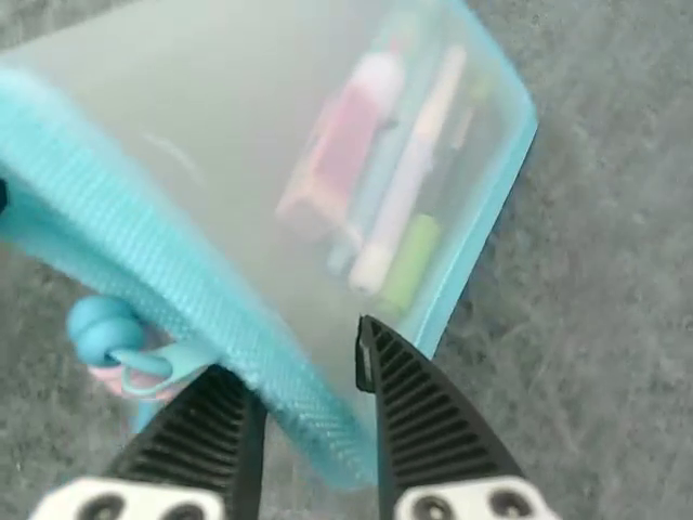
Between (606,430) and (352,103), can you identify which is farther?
(606,430)

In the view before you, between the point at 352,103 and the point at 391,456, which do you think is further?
the point at 352,103

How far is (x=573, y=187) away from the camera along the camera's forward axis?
0.808 feet

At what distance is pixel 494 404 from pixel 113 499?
0.19 meters

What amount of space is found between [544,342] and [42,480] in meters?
0.22

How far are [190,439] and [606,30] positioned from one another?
28.7 cm

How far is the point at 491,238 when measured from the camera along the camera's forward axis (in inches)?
9.23

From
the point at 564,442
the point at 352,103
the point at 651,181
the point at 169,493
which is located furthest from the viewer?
the point at 651,181

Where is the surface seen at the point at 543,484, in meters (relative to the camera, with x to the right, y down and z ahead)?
(0.085, 0.103, 0.226)

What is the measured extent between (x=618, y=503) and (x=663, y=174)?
16.6cm

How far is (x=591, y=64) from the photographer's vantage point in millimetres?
258

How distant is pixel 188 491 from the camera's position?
2.95 inches

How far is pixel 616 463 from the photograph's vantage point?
233 mm

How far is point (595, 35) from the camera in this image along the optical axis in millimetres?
261

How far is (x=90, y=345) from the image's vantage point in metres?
0.10

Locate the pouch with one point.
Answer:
(217, 141)

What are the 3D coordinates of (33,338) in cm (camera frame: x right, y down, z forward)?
(-12.8, 3.1, 19.3)

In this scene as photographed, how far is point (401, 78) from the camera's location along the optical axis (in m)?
0.20
